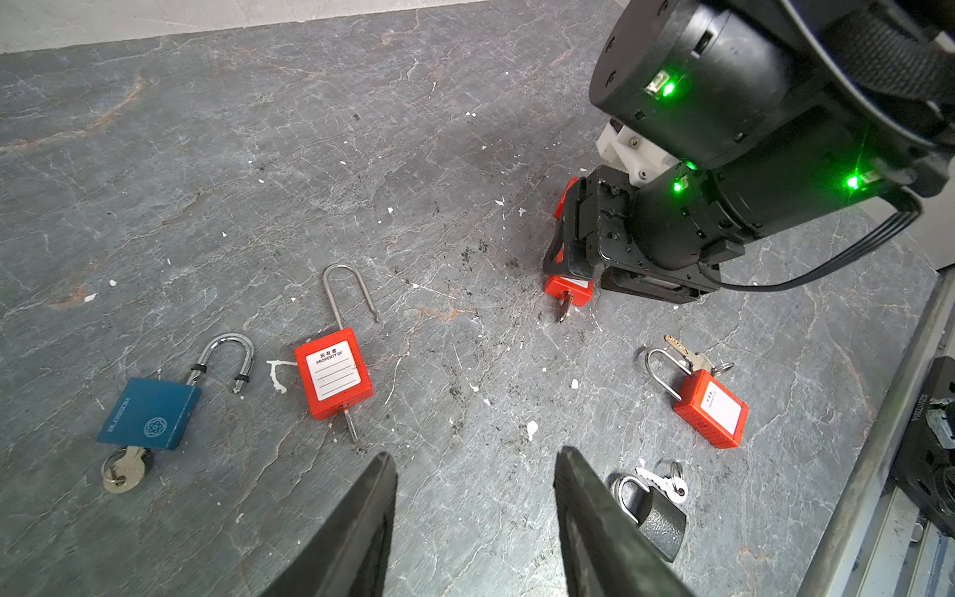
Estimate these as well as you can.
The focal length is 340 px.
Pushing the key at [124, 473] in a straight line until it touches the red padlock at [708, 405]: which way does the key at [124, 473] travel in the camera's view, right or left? Right
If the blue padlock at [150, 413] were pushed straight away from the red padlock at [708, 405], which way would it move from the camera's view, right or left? Left
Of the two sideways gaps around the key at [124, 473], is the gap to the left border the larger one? No
